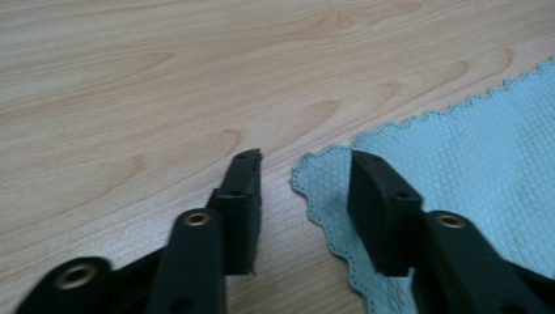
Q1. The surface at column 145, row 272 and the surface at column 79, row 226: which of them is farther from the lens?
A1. The surface at column 79, row 226.

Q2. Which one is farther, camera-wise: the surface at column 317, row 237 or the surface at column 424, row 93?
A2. The surface at column 424, row 93.

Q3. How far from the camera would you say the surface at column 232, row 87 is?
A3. 14.2 cm.

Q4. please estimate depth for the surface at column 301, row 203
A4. 10.4 cm.

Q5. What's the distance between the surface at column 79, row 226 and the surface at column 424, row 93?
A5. 16.5 cm.

